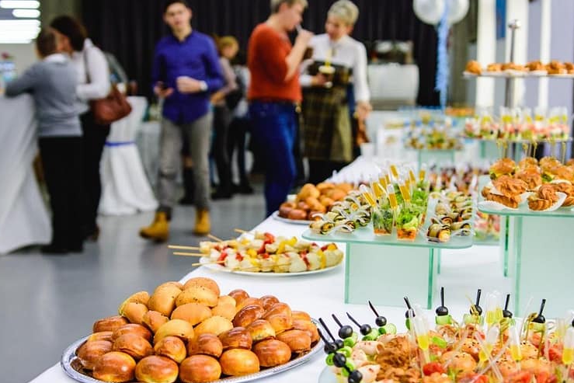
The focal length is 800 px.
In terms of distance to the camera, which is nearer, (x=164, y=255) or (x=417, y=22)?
(x=164, y=255)

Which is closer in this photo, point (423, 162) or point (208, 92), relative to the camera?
point (423, 162)

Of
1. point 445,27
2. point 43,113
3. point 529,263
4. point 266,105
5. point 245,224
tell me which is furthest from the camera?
point 445,27

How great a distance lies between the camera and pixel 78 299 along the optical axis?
149 inches

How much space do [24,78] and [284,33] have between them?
1656 mm

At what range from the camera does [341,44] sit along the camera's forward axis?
4.58 metres

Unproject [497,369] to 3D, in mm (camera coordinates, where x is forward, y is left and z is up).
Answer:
(1055, -277, -234)

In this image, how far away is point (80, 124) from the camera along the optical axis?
194 inches

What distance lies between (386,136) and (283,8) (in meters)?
1.34

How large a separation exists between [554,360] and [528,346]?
52mm

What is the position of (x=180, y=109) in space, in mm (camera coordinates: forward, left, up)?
(4822, 639, 489)

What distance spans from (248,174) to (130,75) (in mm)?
3513

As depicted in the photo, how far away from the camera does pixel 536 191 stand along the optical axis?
5.47 feet

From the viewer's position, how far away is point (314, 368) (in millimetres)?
1246

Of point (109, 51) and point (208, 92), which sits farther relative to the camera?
point (109, 51)

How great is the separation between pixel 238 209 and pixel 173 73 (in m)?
2.00

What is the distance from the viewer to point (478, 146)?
4.75 meters

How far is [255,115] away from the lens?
3.90 meters

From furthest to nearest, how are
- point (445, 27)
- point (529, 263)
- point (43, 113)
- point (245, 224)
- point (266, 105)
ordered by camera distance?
point (445, 27) > point (245, 224) > point (43, 113) > point (266, 105) > point (529, 263)

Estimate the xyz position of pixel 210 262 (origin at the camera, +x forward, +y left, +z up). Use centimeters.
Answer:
(195, 19, -17)

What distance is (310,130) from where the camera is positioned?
14.9 feet

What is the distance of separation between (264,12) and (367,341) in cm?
1108

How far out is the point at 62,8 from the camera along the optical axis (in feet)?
36.9
